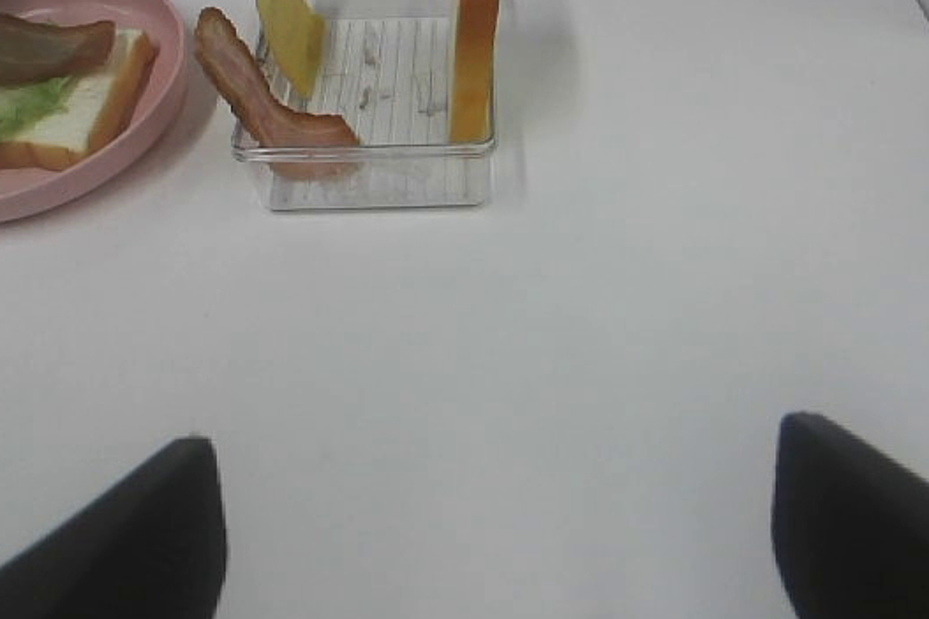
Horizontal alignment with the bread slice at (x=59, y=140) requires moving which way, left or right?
left
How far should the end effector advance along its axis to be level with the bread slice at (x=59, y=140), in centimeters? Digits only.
37.4
